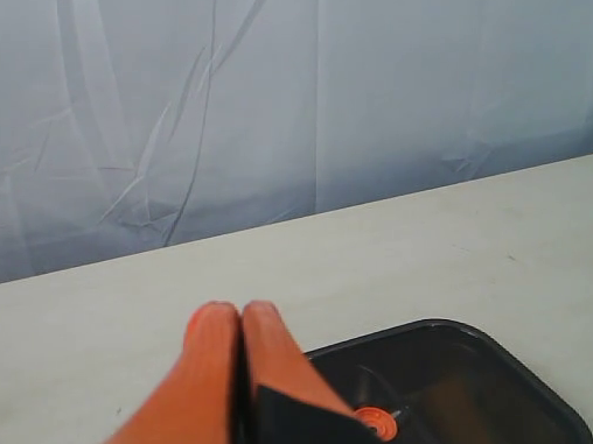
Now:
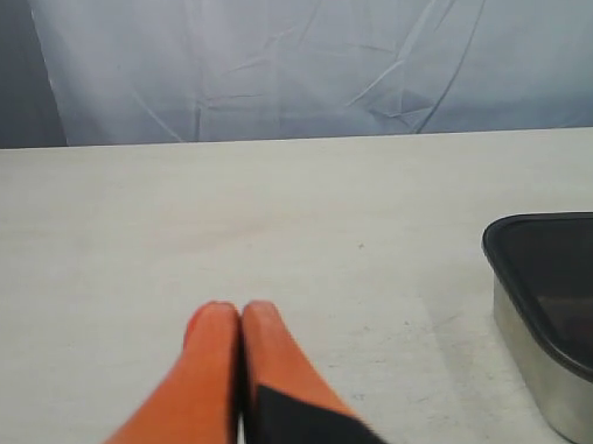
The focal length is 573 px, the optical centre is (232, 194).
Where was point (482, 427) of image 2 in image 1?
out of view
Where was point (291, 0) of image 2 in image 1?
[17, 134]
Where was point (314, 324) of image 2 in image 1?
out of view
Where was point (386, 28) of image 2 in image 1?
[121, 149]
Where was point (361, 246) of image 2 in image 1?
[117, 409]
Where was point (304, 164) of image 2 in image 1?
[56, 308]
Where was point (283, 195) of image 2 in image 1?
[34, 356]
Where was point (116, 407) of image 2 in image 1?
out of view
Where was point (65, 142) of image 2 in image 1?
out of view
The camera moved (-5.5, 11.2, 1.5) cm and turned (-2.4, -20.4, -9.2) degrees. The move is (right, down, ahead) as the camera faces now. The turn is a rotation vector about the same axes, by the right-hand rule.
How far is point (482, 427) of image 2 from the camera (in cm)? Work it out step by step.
Match in image 1: out of view, so can't triangulate
Depth: about 32.6 cm
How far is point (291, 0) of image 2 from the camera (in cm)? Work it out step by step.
Match in image 1: (17, 134)
Lens distortion: small
Without the rotation = (17, 134) rotated by (2.4, 20.4, 9.2) degrees = (242, 98)
Parallax in y = 98 - 0 = 98 px
Pixels from centre = 98 - 194 = -96 px
Depth = (focal length * move down - pixels from centre * move ahead) / parallax = (573 * 11.2 - (-96) * 1.5) / 98 = (6417.6 - (-144)) / 98 = 6561.6 / 98 = 67.0 cm
